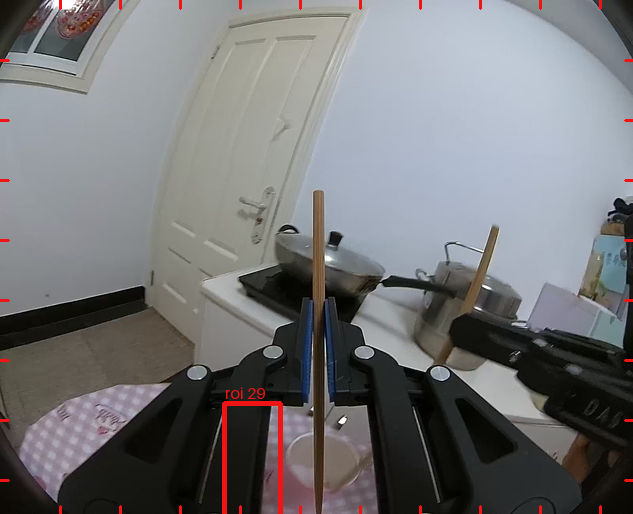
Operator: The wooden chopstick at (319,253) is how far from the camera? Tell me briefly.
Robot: Roughly 129 mm.
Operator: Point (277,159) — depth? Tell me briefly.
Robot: Roughly 995 mm.
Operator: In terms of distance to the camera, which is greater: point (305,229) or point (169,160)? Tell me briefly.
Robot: Point (169,160), by depth.
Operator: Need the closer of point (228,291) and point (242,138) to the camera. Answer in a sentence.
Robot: The nearer one is point (228,291).
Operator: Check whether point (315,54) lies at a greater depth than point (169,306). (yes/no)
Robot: No.
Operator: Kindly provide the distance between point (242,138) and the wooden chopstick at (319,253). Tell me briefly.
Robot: approx 1116 mm
